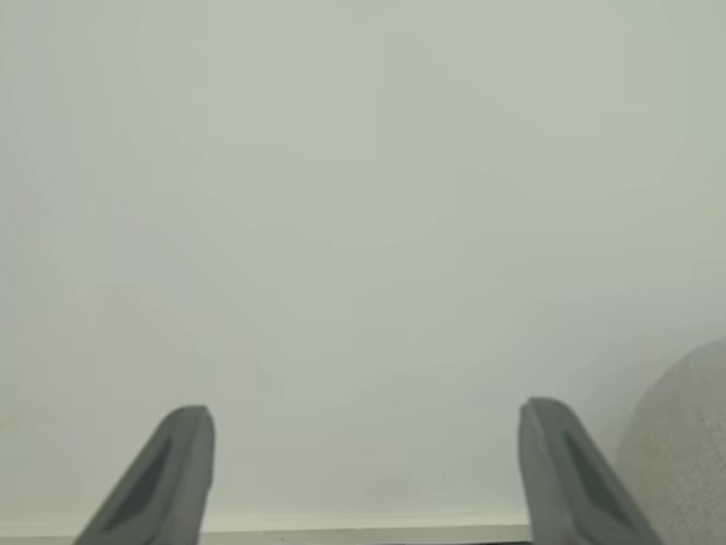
(1) What's the depth to the point at [490, 396] in centimeters? Roughly is fine.
Solution: 68 cm
(2) Give me the range from the camera to the point at [386, 86]. I need it in centimeters. Roughly is fine.
Solution: 58 cm
(3) Estimate the real-world distance between the point at [264, 34] and the point at [591, 378]. I need it in centimeters. Roughly is fine.
Solution: 39 cm
(4) Give me the range from the camera to the point at [16, 165]. I need it in centimeters. Roughly is fine.
Solution: 64 cm
(5) Is the point at [591, 378] at less than 30 cm from the camera?
Solution: no
(6) I'm wondering how far the point at [16, 165] is from the point at [223, 82]. I need it in centimeters. Roughly is fine.
Solution: 19 cm
(7) Guess how far the point at [223, 82] is from the lens. I need it in centimeters. Roughly is fine.
Solution: 59 cm
(8) how far is it the point at [386, 86] to the point at [490, 396]
I need it in centimeters. Roughly is fine.
Solution: 29 cm
